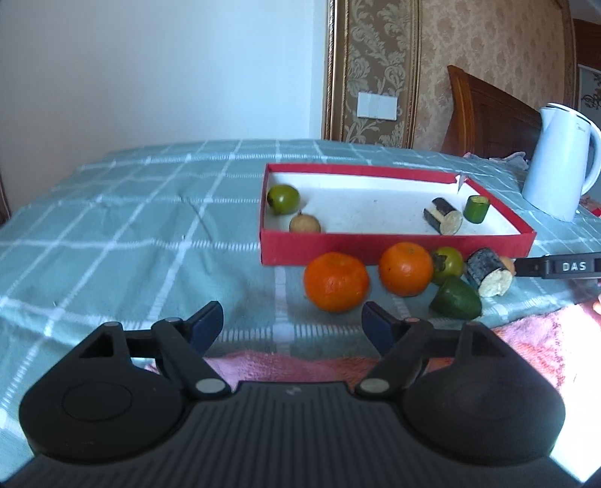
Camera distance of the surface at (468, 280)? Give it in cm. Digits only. 21.5
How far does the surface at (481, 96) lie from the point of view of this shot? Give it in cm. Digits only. 97.9
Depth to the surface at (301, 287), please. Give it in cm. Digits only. 21.1
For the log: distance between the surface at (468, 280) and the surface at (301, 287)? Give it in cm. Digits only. 15.3
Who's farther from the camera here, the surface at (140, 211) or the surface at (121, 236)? surface at (140, 211)
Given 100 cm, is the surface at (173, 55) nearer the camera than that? yes
